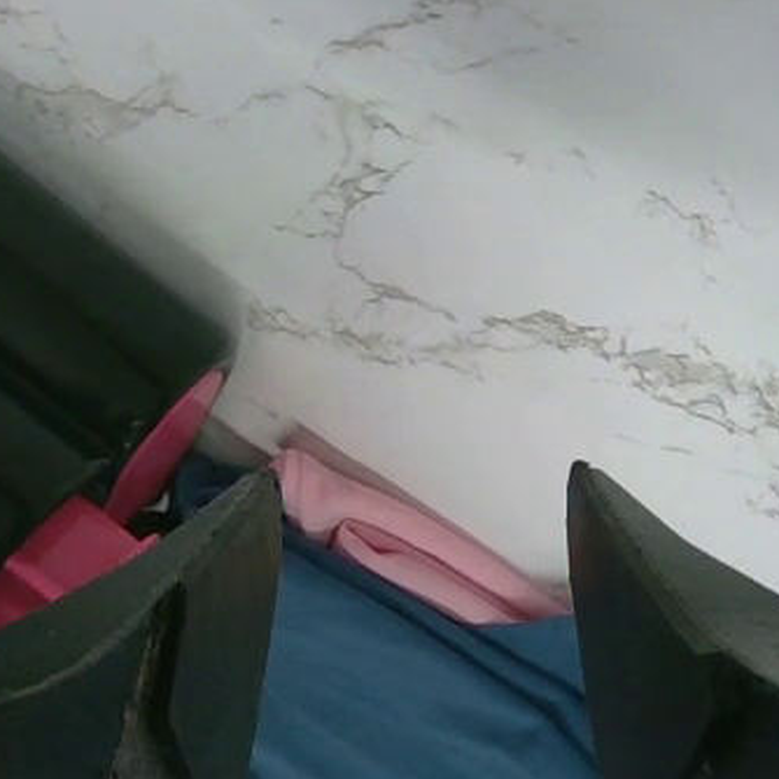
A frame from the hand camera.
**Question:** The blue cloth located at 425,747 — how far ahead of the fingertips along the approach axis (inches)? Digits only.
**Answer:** 1.0

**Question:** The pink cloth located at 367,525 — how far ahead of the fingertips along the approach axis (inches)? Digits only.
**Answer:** 3.0

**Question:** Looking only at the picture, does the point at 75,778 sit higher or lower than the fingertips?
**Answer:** lower

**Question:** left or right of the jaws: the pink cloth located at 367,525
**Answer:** left

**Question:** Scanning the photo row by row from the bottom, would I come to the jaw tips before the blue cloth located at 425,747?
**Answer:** no

